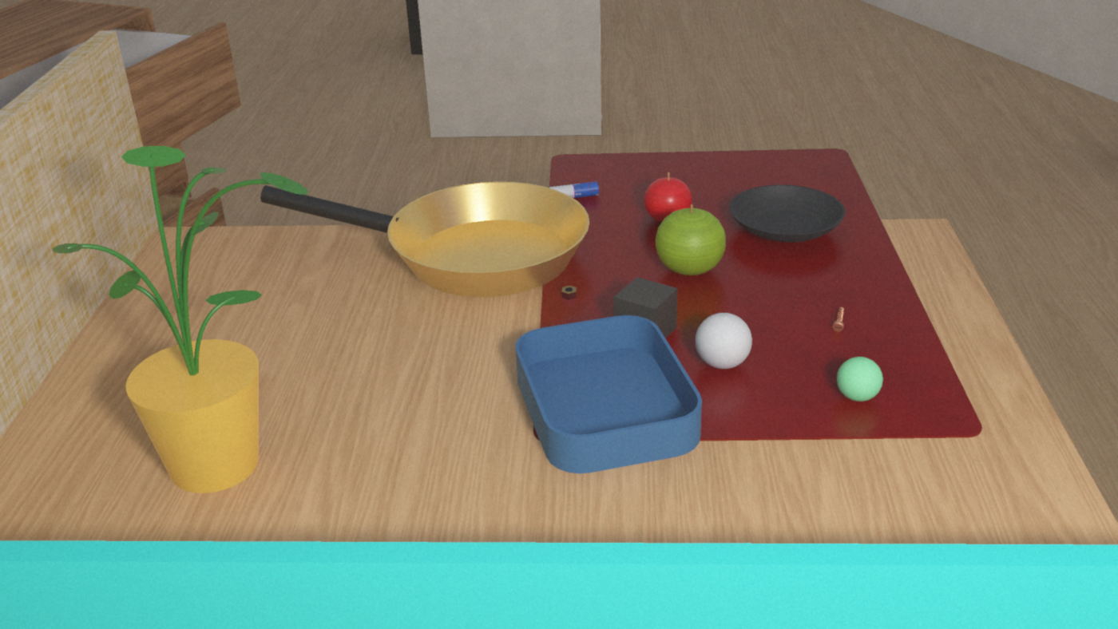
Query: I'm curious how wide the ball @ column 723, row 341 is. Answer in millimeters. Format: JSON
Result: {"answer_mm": 55}
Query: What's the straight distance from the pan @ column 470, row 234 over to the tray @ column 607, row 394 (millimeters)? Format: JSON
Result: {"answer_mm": 386}
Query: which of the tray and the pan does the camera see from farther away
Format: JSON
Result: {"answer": "pan"}
